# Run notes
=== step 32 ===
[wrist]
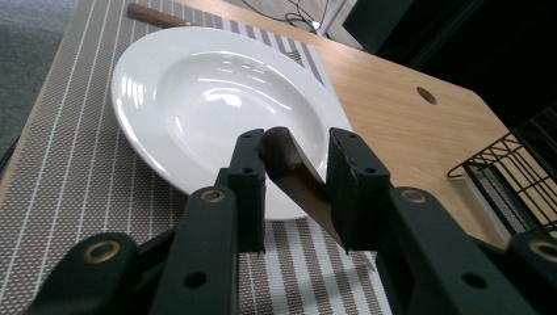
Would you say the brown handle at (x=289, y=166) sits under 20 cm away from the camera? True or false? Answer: True.
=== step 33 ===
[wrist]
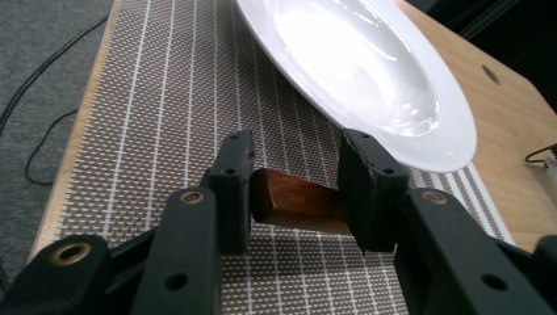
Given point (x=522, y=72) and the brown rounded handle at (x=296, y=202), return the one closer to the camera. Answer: The brown rounded handle at (x=296, y=202).
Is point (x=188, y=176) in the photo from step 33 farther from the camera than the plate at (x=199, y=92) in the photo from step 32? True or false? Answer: False.
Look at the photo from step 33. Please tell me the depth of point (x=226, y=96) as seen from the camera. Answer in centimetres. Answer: 15.1 cm.
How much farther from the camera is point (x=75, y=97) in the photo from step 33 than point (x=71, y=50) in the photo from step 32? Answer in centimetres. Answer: 57.1 cm.
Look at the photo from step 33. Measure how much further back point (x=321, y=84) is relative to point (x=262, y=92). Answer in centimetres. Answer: 2.7 cm.
